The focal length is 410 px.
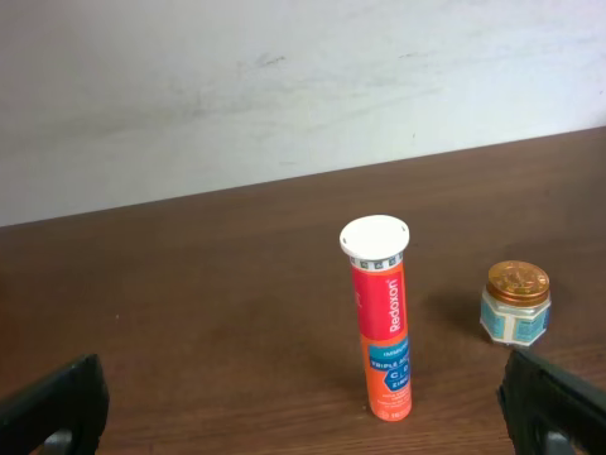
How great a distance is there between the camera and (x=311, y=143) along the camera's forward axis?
615 mm

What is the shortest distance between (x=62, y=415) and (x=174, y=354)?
28.7 cm

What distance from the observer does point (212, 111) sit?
0.59 m

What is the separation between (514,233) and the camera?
0.41 meters

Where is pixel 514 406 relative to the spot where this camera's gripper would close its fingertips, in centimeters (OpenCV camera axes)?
(4.7, 0.6, -0.6)

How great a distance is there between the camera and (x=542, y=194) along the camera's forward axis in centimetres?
46.5

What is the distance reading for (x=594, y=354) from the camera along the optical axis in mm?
275

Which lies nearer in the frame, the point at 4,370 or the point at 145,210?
the point at 4,370

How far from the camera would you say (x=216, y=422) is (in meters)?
0.28

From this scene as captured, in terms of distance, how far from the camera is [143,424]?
0.29 metres

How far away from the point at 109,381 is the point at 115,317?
86 mm

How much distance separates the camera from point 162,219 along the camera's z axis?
0.59 m

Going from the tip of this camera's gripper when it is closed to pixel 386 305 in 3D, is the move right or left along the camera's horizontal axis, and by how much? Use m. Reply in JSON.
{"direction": "right", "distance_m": 0.042}

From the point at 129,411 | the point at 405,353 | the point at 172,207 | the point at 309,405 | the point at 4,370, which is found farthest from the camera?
the point at 172,207

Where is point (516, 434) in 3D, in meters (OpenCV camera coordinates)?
(0.047, 0.045, 0.088)

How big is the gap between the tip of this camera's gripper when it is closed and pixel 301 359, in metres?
0.23

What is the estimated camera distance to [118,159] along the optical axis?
629mm

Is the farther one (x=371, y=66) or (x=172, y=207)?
(x=172, y=207)

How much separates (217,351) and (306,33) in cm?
41.7

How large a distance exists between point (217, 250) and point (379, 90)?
1.036ft

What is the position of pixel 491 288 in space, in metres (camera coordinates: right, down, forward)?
(0.132, 0.043, 0.285)

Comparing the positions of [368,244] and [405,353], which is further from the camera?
[405,353]

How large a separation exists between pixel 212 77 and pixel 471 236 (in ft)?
1.31

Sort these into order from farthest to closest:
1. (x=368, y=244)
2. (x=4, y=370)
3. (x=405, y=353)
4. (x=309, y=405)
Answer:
1. (x=4, y=370)
2. (x=309, y=405)
3. (x=405, y=353)
4. (x=368, y=244)

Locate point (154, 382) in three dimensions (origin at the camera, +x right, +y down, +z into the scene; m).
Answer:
(-0.119, 0.124, 0.327)

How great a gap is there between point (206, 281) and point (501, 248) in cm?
30.1

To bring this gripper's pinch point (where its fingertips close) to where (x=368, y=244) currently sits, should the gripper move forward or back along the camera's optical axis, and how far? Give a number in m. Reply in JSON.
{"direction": "forward", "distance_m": 0.100}
